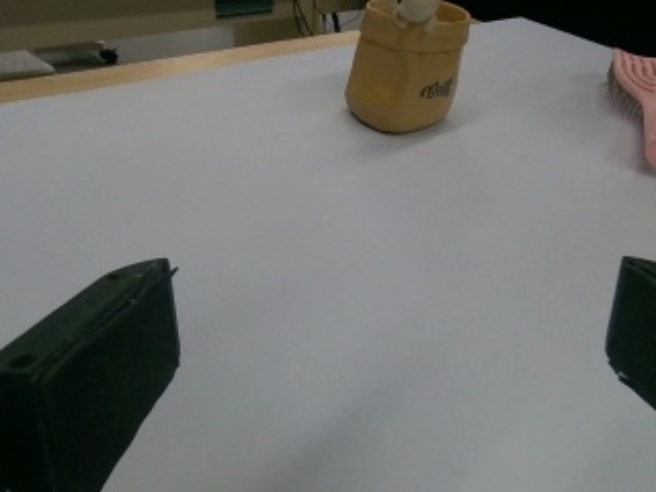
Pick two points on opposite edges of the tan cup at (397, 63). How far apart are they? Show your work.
Real size ≈ 7.4 cm
Endpoints: (356, 54), (456, 76)
Apparent size = sqrt((456 - 356)^2 + (76 - 54)^2) = 102 px
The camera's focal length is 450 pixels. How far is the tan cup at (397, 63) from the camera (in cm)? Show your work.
Depth = focal length * real size / apparent size = 450 * 7.4 / 102 = 32.6 cm
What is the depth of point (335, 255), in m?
0.23
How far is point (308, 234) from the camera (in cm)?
23.8
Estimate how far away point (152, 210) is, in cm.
24.1
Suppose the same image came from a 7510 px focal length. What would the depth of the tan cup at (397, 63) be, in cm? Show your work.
Depth = focal length * real size / apparent size = 7510 * 7.4 / 102 = 544.8 cm
